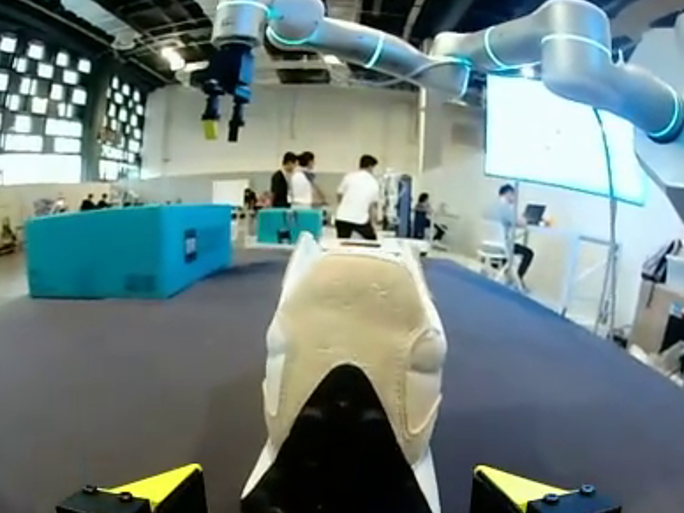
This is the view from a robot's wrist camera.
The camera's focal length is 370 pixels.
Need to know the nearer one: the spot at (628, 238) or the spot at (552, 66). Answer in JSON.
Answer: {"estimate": "spot at (552, 66)"}
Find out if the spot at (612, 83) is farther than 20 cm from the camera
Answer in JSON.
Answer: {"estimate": true}
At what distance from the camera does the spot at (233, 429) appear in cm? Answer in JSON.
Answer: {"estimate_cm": 21}
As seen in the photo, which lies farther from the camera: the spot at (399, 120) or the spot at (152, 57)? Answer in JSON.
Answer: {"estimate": "spot at (399, 120)"}
